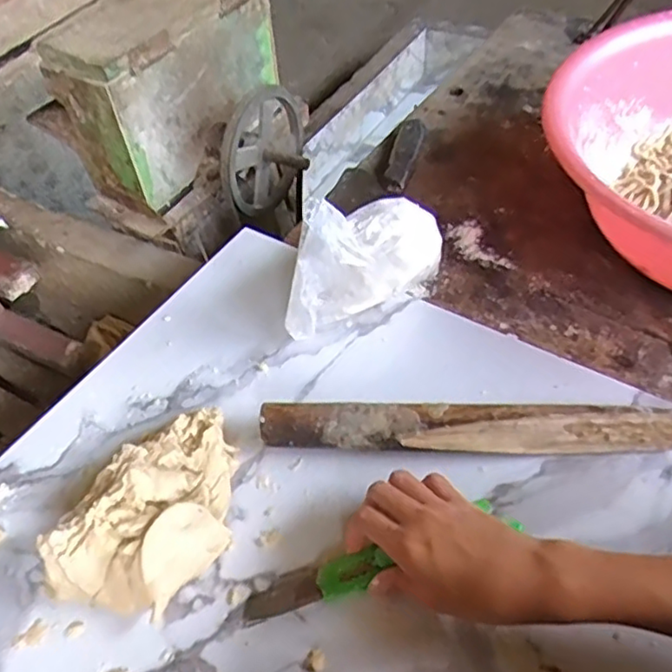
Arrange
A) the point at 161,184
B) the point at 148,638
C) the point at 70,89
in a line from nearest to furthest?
the point at 148,638 < the point at 70,89 < the point at 161,184

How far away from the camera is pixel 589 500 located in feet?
1.499

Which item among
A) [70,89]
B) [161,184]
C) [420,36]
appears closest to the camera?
[70,89]

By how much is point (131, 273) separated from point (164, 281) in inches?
2.27

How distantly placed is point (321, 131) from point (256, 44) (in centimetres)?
99.1

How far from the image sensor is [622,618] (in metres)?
0.339

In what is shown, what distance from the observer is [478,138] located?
787 millimetres

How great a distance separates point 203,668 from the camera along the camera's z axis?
1.344 ft

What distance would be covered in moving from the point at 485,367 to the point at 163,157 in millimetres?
636

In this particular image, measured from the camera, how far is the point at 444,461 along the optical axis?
48.3 centimetres

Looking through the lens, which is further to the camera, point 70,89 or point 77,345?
point 77,345

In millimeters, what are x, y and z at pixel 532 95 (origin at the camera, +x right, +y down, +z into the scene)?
(247, -302, 806)

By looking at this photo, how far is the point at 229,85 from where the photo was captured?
1025 millimetres

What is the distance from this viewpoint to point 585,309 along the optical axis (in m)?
0.583

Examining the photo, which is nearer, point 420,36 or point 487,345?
point 487,345

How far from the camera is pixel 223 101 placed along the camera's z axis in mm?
1024

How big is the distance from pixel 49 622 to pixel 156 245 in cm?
66.0

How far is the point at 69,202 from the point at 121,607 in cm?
151.3

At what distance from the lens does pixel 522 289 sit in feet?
1.982

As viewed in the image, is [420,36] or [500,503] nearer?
[500,503]

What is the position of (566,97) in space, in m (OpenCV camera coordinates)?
(0.222, -0.230, 0.617)

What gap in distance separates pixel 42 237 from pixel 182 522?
0.788 m

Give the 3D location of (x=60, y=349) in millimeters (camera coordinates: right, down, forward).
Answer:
(-438, 21, 1017)
